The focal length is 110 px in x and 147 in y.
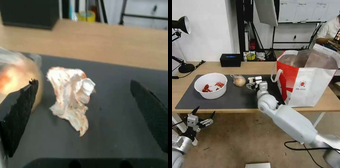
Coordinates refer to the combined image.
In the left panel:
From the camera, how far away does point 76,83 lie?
0.171 m

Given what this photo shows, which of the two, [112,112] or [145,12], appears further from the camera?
[145,12]

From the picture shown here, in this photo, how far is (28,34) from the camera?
0.363 m

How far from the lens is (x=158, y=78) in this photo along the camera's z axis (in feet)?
0.870

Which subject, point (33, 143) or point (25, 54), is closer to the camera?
point (33, 143)

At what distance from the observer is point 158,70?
28.2cm

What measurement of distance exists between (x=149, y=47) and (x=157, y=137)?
0.331 meters

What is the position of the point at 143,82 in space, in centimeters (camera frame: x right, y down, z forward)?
(12.9, -0.3, 25.4)

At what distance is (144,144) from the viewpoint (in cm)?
17.1

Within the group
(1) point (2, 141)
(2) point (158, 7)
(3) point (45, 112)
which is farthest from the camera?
(2) point (158, 7)

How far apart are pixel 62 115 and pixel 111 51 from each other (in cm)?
21.7

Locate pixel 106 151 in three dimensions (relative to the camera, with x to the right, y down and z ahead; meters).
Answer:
(0.031, 0.070, 0.160)

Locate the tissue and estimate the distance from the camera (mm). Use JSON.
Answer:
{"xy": [71, 96], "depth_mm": 172}

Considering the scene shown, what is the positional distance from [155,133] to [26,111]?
0.106 metres

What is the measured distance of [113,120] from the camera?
0.625ft

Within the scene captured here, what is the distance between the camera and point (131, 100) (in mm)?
220

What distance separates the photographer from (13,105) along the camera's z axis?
7.7cm

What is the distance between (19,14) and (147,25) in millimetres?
2762
